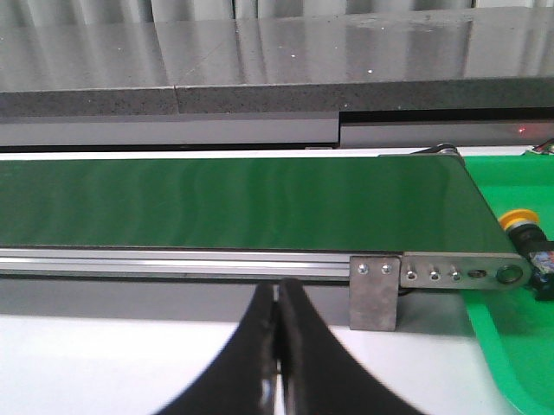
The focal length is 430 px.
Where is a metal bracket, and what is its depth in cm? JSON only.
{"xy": [374, 274], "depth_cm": 29.2}
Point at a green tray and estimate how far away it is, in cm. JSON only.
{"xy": [512, 323], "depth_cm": 31.2}
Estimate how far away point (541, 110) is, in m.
0.56
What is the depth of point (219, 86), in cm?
56.8
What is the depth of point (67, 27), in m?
1.12
